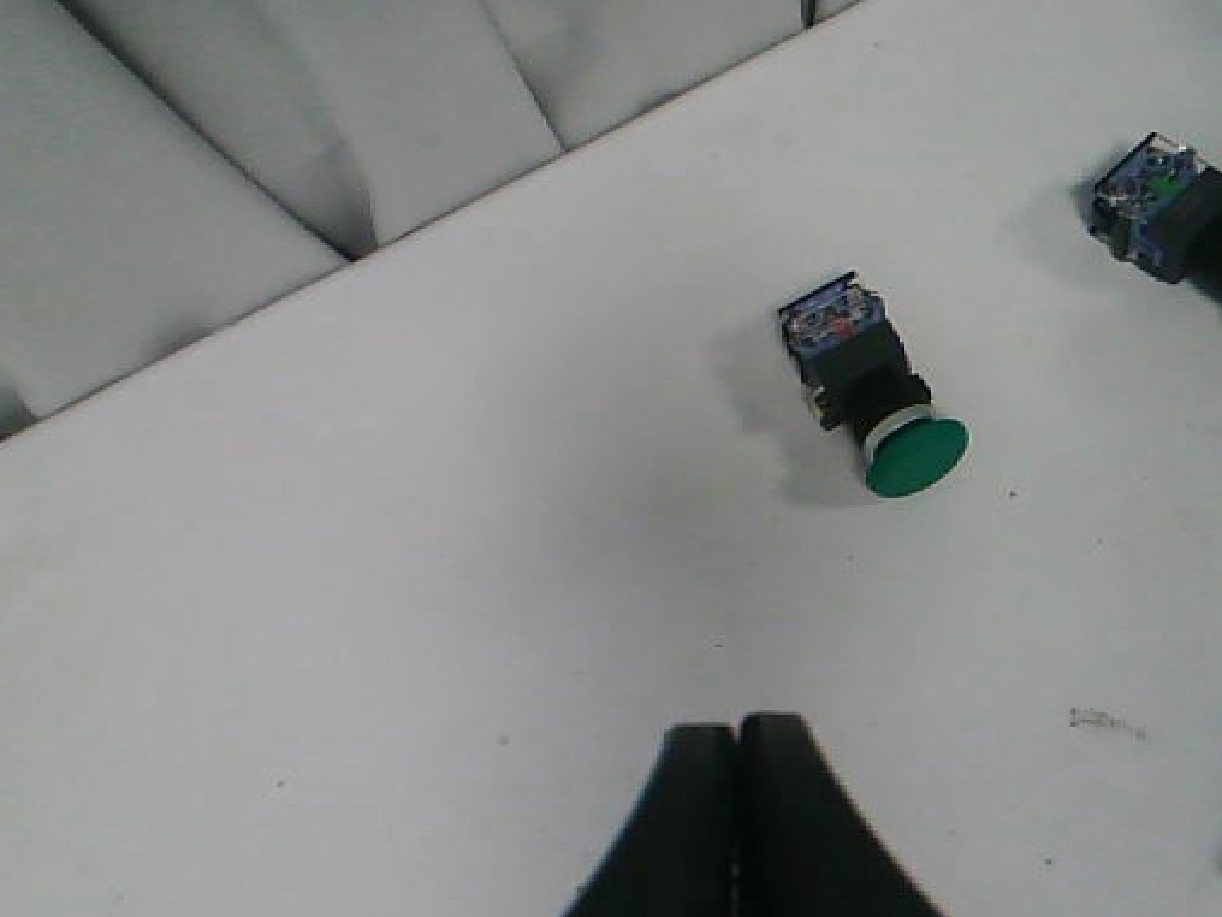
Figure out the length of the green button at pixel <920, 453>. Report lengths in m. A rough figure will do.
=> 0.04 meters.
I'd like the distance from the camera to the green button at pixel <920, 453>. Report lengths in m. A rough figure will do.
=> 0.40 meters.
